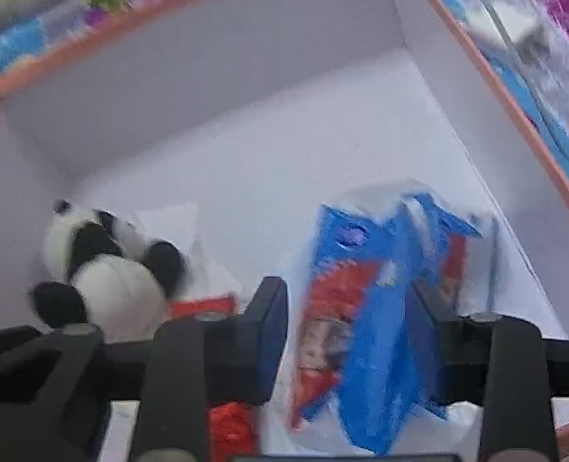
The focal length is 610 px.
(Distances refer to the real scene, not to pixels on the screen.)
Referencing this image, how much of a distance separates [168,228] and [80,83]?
128mm

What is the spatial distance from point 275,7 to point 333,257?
0.19 metres

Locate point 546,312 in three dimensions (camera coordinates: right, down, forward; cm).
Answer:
(13.8, 4.6, 29.9)

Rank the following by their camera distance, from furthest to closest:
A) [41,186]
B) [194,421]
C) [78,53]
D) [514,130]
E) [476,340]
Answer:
[41,186], [78,53], [514,130], [476,340], [194,421]

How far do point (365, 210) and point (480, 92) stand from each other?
0.306ft

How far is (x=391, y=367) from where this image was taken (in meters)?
0.26

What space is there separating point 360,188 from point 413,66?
0.14 metres

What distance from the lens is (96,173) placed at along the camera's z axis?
493mm

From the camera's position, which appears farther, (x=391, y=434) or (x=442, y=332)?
(x=391, y=434)

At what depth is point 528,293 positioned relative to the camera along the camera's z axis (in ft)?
1.02

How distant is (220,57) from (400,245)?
0.733ft

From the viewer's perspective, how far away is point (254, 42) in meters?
0.43

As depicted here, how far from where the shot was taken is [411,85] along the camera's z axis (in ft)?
1.40

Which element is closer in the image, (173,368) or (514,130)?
(173,368)

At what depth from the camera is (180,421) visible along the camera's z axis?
7.6 cm

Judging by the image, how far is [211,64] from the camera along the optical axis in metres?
0.44

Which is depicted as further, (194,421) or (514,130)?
(514,130)

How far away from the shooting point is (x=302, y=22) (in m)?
0.42

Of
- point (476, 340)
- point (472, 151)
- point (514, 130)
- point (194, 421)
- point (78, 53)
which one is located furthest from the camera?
point (78, 53)

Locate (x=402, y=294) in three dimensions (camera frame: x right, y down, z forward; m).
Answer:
(0.054, 0.030, 0.273)

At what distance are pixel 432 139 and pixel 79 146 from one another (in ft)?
0.91

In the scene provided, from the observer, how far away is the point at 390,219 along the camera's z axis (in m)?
0.32

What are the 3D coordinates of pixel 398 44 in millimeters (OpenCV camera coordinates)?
(88, -144, 445)
